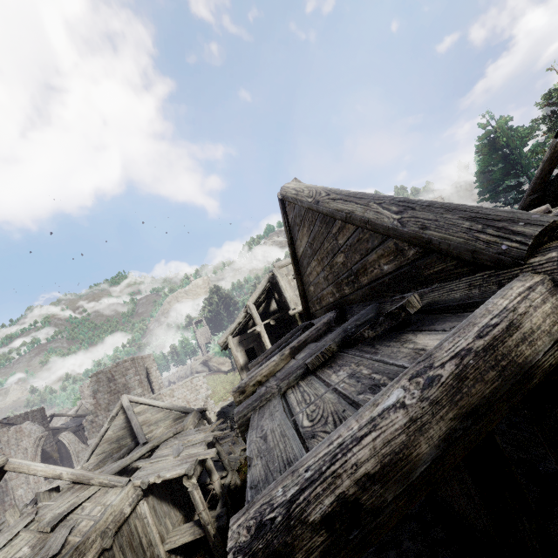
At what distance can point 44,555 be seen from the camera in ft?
25.9

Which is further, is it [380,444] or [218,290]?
[218,290]

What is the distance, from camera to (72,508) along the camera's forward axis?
9.79m

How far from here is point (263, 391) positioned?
3461 millimetres

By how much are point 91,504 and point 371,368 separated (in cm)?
1353

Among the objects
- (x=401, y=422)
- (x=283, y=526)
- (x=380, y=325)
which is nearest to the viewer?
(x=283, y=526)

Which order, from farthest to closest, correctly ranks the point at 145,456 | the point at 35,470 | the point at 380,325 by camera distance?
1. the point at 145,456
2. the point at 35,470
3. the point at 380,325

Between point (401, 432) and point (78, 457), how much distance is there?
35903mm

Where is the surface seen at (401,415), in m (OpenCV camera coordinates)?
(0.57, 0.63, 1.29)

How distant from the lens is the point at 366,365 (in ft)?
7.84

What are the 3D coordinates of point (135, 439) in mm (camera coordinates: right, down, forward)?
(-10153, 11387, 19750)

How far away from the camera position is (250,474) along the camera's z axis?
5.92 feet

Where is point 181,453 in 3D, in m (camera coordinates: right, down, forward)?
(-4.59, 8.25, 13.16)

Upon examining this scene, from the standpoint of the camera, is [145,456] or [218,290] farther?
[218,290]

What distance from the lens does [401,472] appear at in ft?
3.91

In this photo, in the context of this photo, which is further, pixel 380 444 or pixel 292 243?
pixel 292 243

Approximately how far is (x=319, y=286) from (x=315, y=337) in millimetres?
1672

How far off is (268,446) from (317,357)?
1.35m

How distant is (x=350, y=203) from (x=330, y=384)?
222 centimetres

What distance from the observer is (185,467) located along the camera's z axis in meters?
11.9

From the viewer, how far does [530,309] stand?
144 centimetres

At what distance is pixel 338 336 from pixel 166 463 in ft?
42.9

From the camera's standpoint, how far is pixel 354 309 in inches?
186
